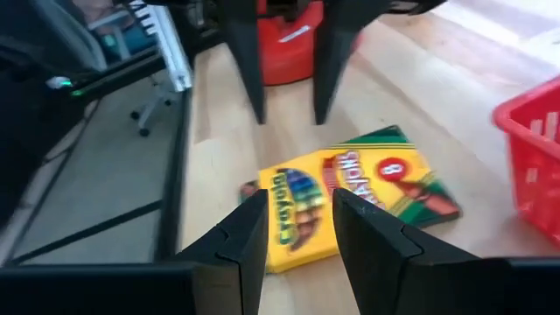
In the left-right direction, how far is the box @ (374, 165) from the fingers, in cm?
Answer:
The left/right gap between the gripper fingers and the box @ (374, 165) measures 4.7 cm to the right.
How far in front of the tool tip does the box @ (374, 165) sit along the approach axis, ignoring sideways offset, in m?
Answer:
Moving straight along its axis, the tool tip reaches the level of the box @ (374, 165) after 0.065 m.
